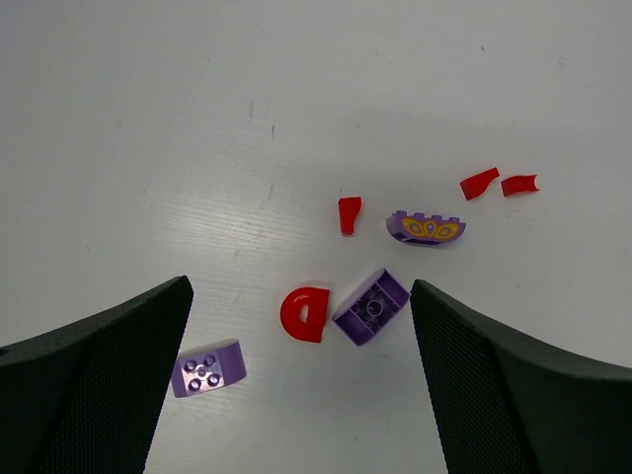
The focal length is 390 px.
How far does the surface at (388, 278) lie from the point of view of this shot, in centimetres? The camera is separated from the surface at (388, 278) by 32.9 centimetres.
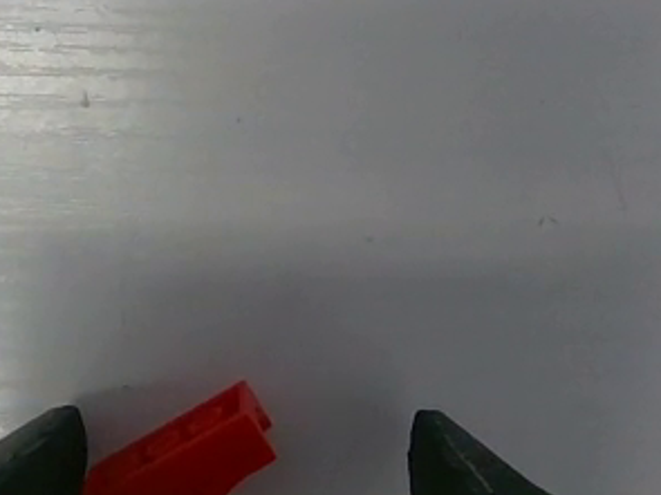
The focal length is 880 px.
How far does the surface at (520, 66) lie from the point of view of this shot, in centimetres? The camera is separated from the surface at (520, 66) by 14.3 centimetres.
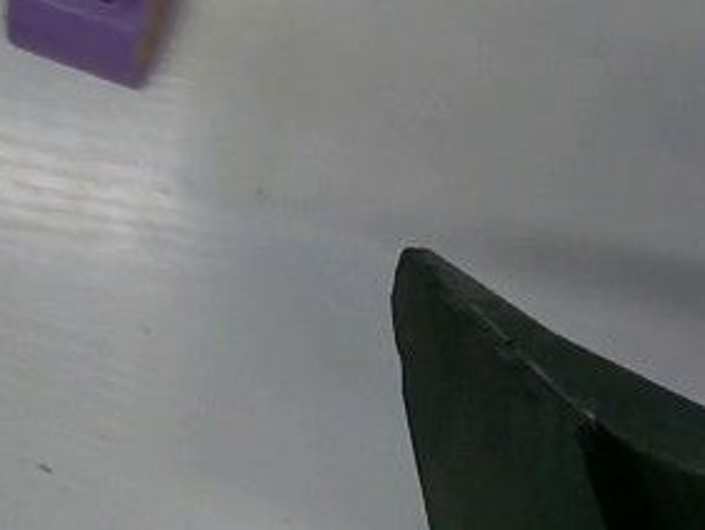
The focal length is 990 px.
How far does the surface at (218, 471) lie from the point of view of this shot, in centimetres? The camera is separated from the surface at (218, 471) by 25.4 centimetres.
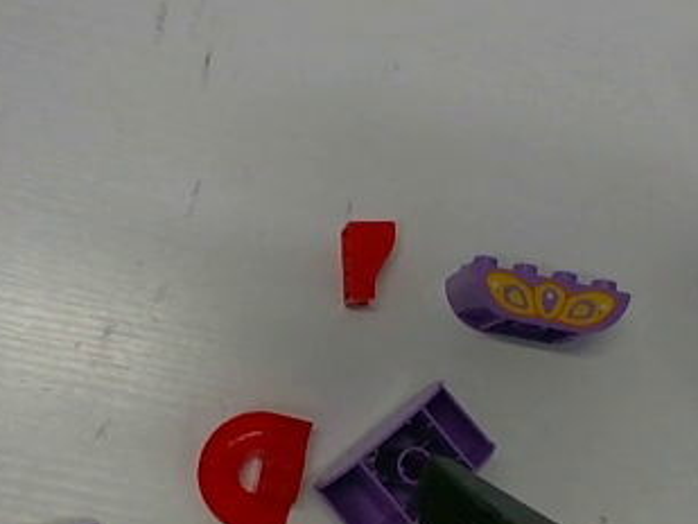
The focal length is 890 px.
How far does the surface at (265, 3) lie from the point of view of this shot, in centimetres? The camera is separated from the surface at (265, 3) by 38.8 centimetres.
